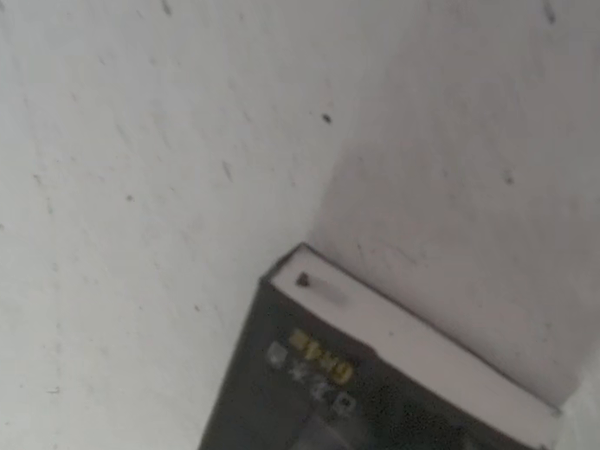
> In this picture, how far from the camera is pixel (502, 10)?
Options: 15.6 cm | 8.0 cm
8.0 cm
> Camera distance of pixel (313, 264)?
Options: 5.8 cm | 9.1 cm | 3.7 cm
9.1 cm
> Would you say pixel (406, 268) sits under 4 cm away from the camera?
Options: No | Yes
No
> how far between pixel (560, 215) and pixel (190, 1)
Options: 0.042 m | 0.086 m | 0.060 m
0.060 m
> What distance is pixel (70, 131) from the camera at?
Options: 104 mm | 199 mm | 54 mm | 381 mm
104 mm
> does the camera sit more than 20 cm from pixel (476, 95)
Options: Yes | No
No
